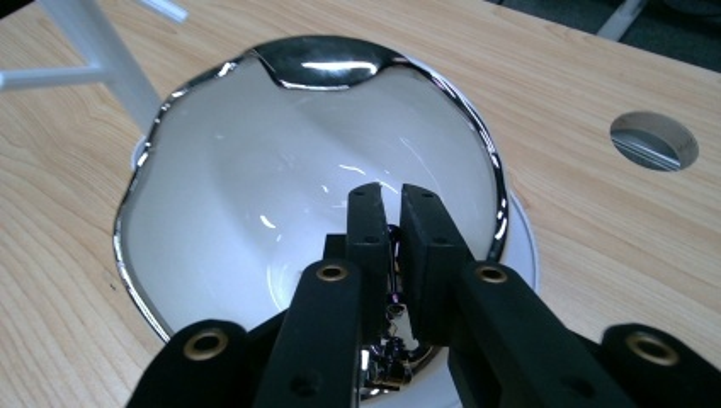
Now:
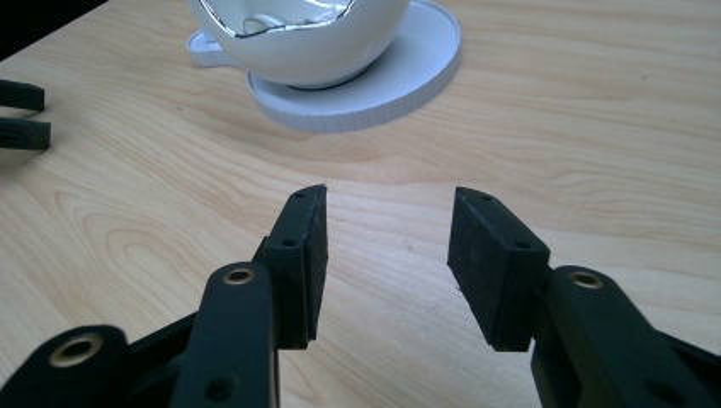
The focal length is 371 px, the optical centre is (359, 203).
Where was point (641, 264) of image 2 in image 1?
out of view
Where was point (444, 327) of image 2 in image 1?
out of view
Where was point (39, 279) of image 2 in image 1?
out of view
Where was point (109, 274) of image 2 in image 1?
out of view
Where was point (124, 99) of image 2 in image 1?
[36, 235]
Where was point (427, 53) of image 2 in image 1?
hidden
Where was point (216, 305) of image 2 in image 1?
on the gripper
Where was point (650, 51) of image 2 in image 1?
out of view
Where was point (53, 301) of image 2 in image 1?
out of view
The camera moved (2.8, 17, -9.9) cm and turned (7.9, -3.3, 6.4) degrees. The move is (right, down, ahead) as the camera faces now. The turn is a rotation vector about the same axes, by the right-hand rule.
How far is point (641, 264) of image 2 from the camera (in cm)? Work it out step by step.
Match in image 1: out of view, so can't triangulate
Depth ≈ 15.8 cm
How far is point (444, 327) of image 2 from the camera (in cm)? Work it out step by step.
Match in image 1: out of view, so can't triangulate
Depth ≈ 15.8 cm
